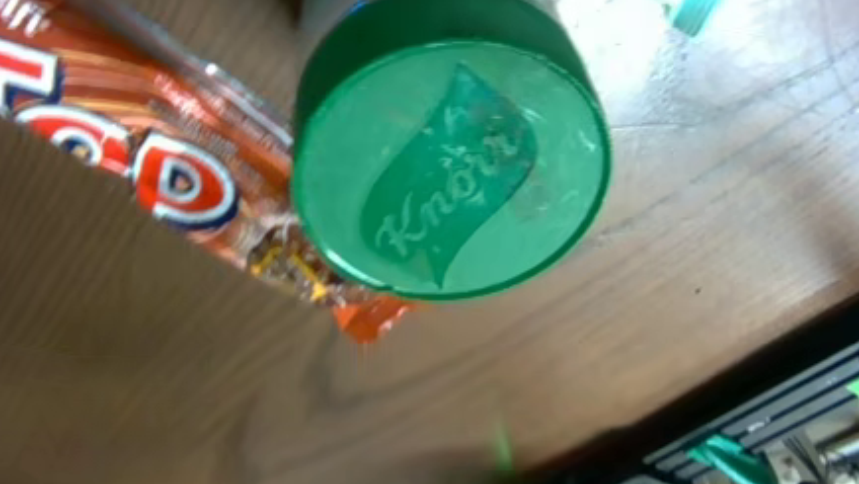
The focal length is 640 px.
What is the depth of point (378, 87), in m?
0.11
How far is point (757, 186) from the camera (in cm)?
24.9
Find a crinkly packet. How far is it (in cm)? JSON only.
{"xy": [46, 54], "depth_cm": 15.8}
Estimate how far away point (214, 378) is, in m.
0.30
